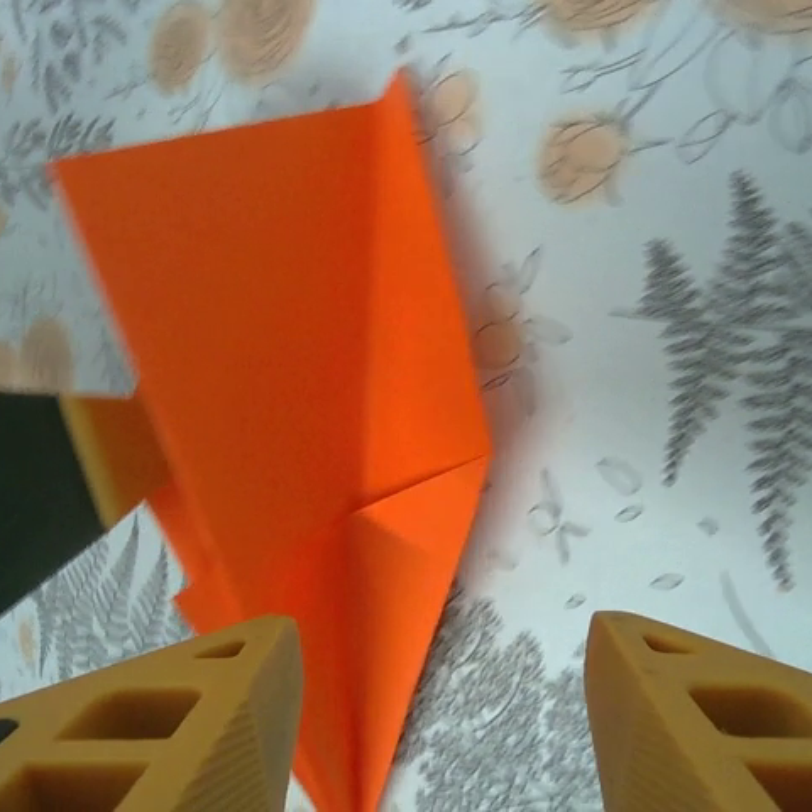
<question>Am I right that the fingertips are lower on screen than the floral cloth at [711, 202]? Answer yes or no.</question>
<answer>Yes.</answer>
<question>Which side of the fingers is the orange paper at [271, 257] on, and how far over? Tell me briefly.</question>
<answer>Probably 3.9 centimetres left.</answer>
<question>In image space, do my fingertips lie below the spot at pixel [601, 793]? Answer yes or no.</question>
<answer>No.</answer>
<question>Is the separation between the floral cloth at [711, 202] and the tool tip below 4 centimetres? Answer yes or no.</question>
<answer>no</answer>
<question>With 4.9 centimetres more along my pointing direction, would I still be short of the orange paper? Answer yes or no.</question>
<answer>yes</answer>
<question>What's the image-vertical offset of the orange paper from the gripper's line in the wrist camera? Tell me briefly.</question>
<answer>Estimate: 3.5 centimetres up.</answer>
